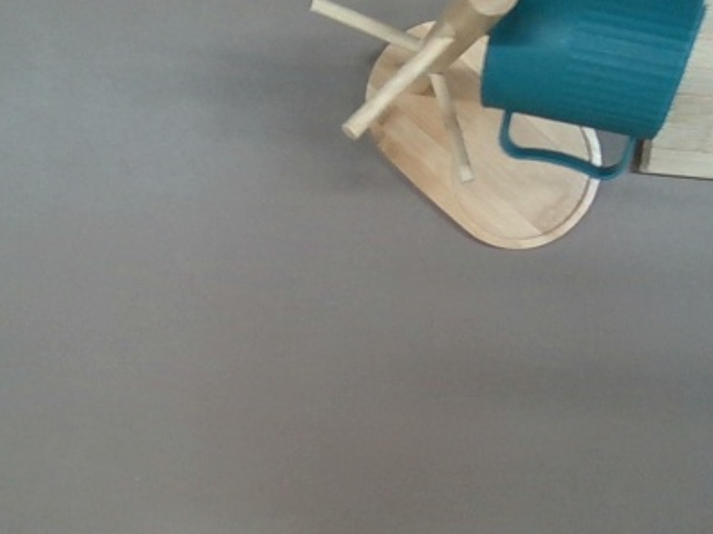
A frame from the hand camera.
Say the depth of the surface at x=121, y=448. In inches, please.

24.9 inches

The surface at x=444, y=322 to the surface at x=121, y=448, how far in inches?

12.6 inches

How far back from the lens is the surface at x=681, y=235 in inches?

24.8 inches

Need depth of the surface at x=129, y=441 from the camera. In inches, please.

24.9 inches

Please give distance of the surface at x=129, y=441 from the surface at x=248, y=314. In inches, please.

6.5 inches

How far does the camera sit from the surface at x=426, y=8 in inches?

23.7 inches

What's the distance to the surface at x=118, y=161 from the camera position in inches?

23.8 inches

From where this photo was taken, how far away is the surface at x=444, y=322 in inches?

24.8 inches

